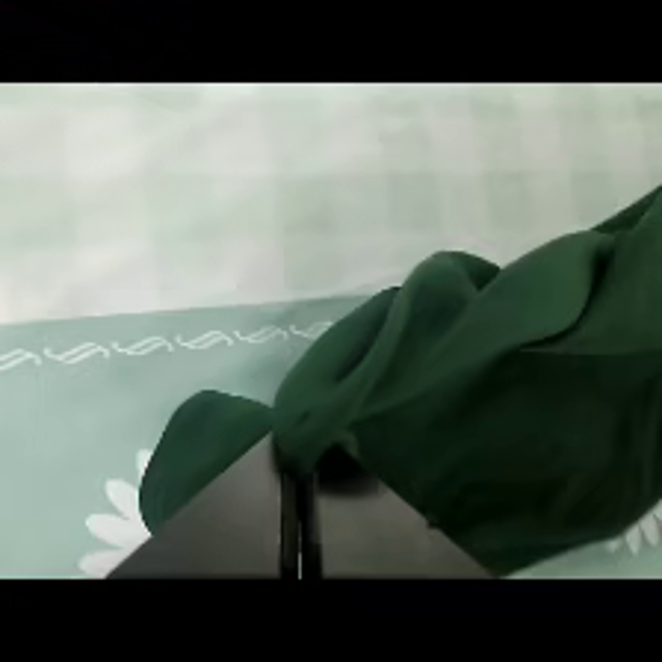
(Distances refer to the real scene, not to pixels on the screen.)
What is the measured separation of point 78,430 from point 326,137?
0.230 metres

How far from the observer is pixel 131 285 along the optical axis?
385 mm

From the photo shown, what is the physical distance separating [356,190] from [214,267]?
4.22 inches

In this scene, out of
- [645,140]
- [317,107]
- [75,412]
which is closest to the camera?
[75,412]

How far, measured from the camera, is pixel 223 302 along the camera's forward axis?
1.324 feet

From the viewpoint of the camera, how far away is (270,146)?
0.428m

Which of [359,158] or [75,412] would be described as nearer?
[75,412]

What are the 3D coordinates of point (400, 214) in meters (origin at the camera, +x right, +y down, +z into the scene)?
(0.059, -0.082, 0.456)

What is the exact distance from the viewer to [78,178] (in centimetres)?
38.2

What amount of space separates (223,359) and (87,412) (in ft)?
0.257

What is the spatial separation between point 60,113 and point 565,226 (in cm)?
34.3

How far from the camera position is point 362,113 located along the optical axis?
455mm

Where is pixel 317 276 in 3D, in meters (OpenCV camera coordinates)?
(0.006, -0.040, 0.428)

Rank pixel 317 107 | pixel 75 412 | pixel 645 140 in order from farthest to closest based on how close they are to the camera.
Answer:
pixel 645 140 > pixel 317 107 > pixel 75 412

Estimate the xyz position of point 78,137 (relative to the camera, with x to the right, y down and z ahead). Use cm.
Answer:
(-12.5, -11.1, 38.5)

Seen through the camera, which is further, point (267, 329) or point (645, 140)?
point (645, 140)

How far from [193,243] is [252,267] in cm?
3.7

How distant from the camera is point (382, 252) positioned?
447 millimetres

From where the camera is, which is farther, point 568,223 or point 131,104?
point 568,223

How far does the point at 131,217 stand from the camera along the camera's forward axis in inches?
15.36

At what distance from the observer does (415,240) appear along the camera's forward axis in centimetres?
45.7

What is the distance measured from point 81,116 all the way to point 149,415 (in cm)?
16.7

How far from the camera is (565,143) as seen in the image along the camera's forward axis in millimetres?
517
